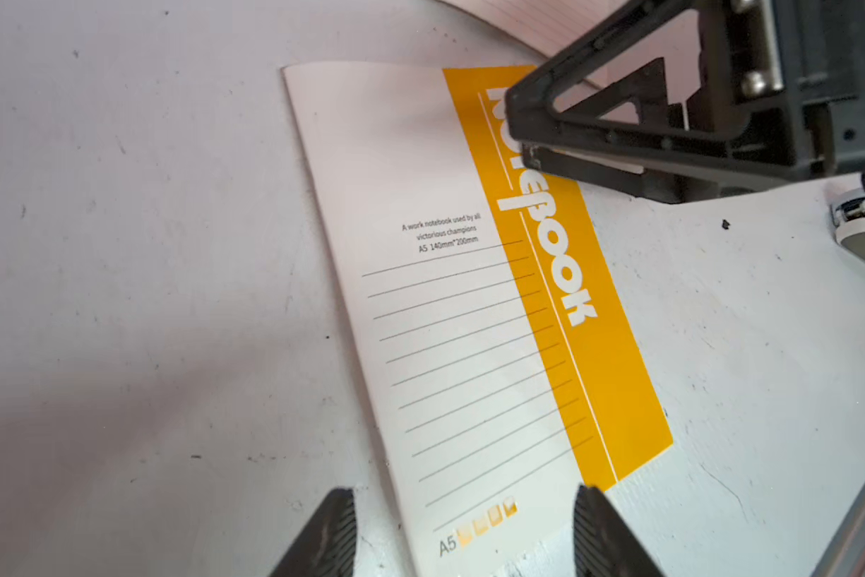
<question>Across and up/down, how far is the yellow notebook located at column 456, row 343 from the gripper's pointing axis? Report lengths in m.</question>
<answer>left 0.002 meters and down 0.036 meters</answer>
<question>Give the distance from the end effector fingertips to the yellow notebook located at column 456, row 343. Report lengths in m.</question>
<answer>0.105 meters</answer>
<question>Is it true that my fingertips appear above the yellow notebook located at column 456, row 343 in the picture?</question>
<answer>no</answer>
